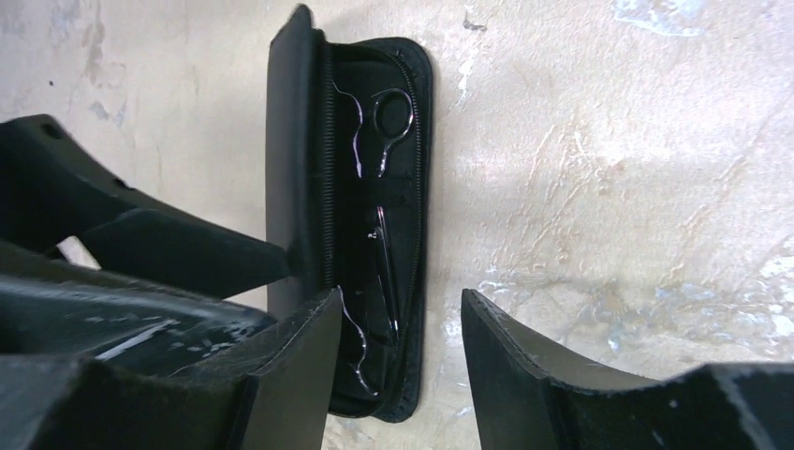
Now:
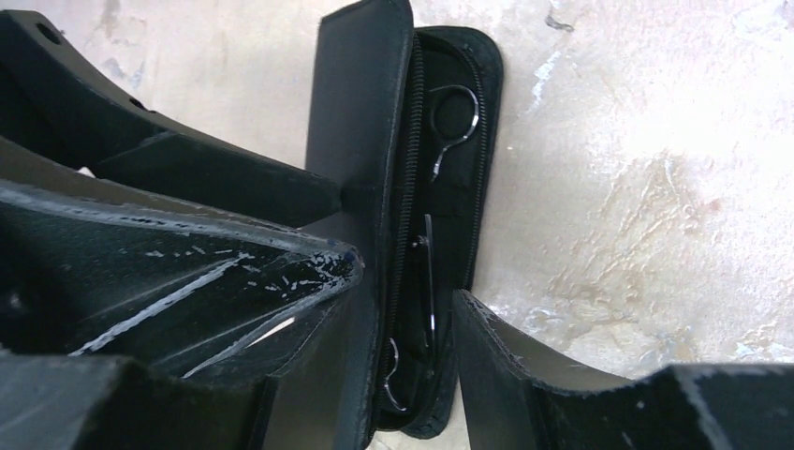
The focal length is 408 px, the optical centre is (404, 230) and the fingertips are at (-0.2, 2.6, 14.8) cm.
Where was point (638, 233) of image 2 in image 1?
[561, 200]
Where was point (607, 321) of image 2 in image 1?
[545, 284]
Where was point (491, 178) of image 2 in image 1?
[432, 168]
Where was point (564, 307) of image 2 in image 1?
[507, 277]
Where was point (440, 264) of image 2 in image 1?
[394, 251]
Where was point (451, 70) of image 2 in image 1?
[387, 76]
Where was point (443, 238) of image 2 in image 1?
[395, 226]
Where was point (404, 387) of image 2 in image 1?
[373, 372]
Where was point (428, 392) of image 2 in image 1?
[394, 373]
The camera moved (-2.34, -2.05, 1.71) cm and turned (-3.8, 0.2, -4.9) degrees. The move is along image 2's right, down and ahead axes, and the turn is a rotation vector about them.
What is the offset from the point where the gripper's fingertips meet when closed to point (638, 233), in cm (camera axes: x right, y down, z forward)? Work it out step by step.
In image 1: (561, 200)
Lens distortion: small
Corrected for the turn = (561, 200) rotated by (3.8, -0.2, 4.9) degrees = (563, 186)
Shift in x = 563 - 638 = -75 px
Pixels from centre = 563 - 404 = 159 px
Depth = (focal length · move right - pixels from centre · move ahead) / shift = (408 · (-2.34) - 159 · 1.71) / (-75) = (-954.72 - 271.89) / (-75) = -1226.61 / (-75) = 16.4 cm
Right of the camera = (x - centre x) · depth / focal length = (638 - 404) · 16.4 / 408 = 9.4 cm
Down from the camera = (y - centre y) · depth / focal length = (233 - 230) · 16.4 / 408 = 0.1 cm
Offset = (right, down, depth) - fingertips = (9.4, 0.1, 16.4) - (-0.2, 2.6, 14.8) = (9.6, -2.5, 1.6) cm
Would the fingertips close on that exact spot? no
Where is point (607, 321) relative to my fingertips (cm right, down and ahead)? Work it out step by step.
In image 1: (545, 284)
Lens distortion: small
Corrected for the turn = (545, 284) rotated by (3.8, -0.2, 4.9) degrees = (538, 268)
Shift in x = 538 - 607 = -69 px
Pixels from centre = 538 - 404 = 134 px
Depth = (focal length · move right - pixels from centre · move ahead) / shift = (408 · (-2.34) - 134 · 1.71) / (-69) = (-954.72 - 229.14) / (-69) = -1183.86 / (-69) = 17.2 cm
Right of the camera = (x - centre x) · depth / focal length = (607 - 404) · 17.2 / 408 = 8.6 cm
Down from the camera = (y - centre y) · depth / focal length = (321 - 230) · 17.2 / 408 = 3.8 cm
Offset = (right, down, depth) - fingertips = (8.6, 3.8, 17.2) - (-0.2, 2.6, 14.8) = (8.8, 1.2, 2.4) cm
Would the fingertips close on that exact spot? no
